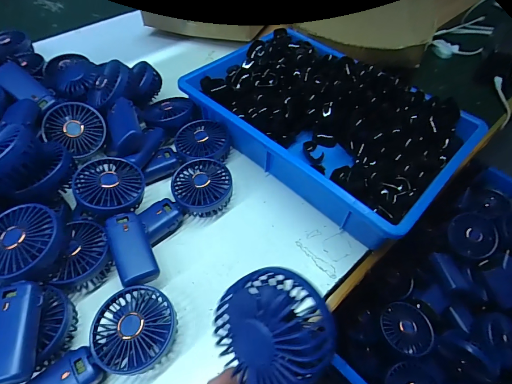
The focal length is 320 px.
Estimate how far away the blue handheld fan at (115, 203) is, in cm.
40.2
